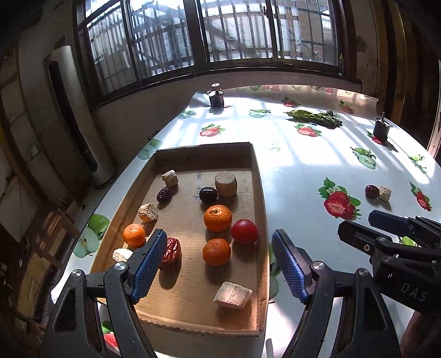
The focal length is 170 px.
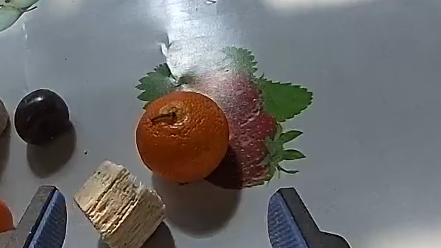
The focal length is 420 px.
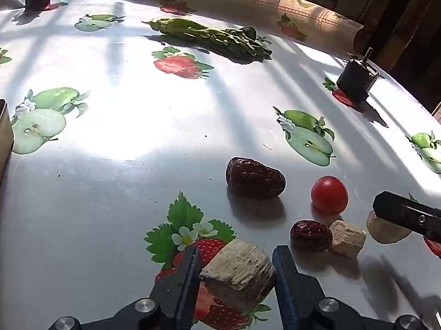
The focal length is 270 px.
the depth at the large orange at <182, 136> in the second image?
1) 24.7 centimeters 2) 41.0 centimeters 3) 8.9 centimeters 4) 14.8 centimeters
4

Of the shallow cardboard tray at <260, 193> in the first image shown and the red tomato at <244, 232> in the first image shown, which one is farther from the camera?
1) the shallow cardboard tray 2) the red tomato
1

